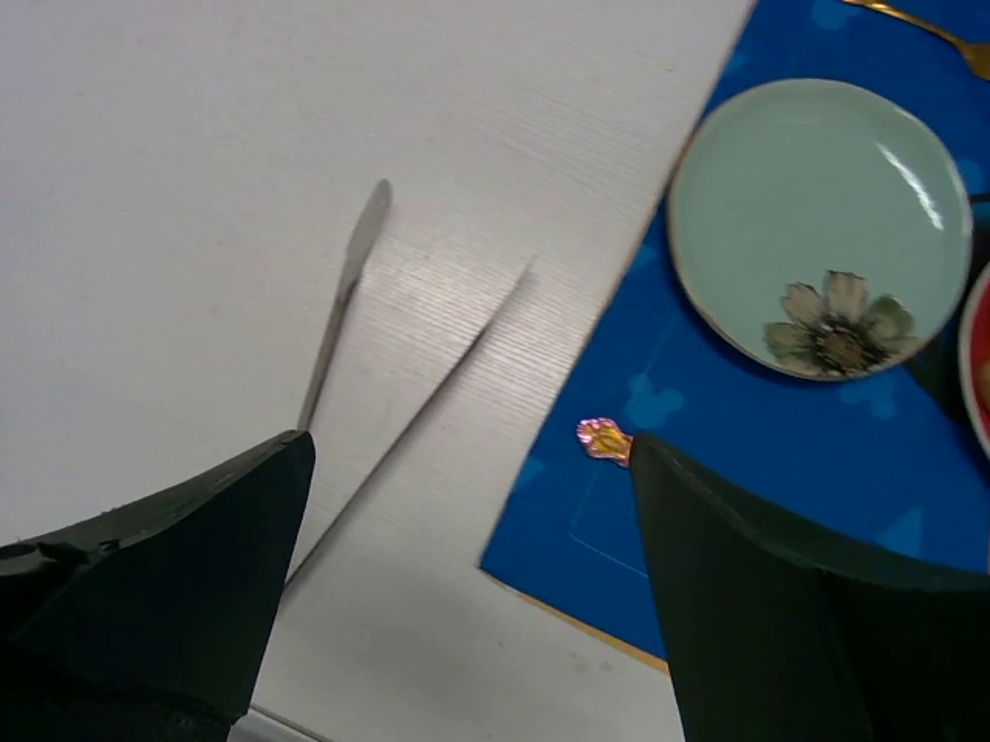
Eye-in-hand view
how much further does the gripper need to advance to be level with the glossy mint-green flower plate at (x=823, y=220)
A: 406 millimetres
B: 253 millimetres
B
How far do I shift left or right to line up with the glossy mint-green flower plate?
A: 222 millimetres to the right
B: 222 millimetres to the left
A
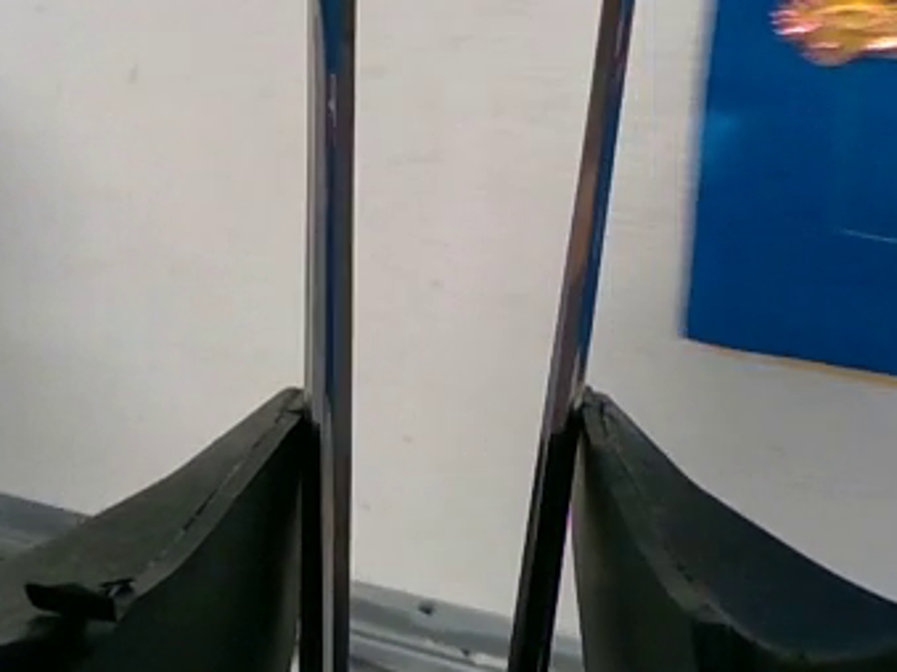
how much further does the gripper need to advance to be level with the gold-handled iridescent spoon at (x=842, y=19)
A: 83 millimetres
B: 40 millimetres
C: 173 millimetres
C
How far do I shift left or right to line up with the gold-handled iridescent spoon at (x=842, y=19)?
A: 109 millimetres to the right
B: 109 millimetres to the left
A
